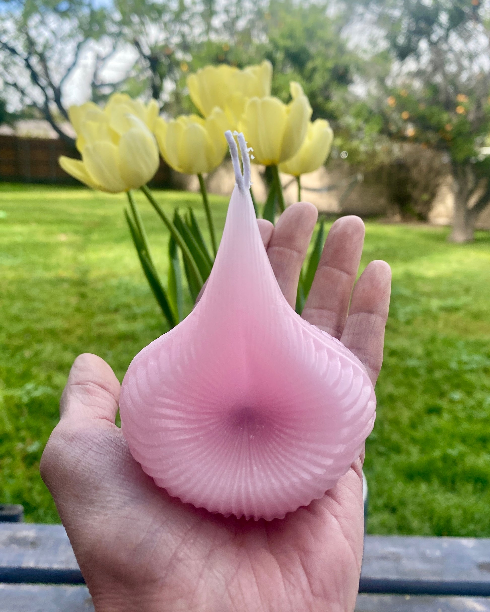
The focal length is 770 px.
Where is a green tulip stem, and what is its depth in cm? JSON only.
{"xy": [173, 232], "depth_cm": 47.8}
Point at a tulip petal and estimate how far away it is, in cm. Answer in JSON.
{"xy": [295, 126], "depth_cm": 46.2}
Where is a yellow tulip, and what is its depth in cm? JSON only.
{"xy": [113, 144], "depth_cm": 46.1}
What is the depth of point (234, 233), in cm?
35.7
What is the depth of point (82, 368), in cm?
47.1
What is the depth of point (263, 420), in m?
0.38
